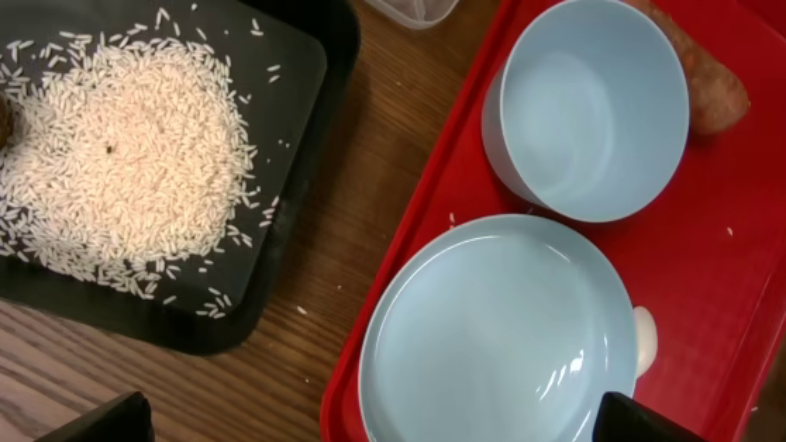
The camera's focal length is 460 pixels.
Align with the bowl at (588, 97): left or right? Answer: right
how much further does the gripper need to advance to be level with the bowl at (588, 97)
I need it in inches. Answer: about 9.3 inches
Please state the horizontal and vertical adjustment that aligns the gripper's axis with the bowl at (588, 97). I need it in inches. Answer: right 5.3 inches / up 1.3 inches
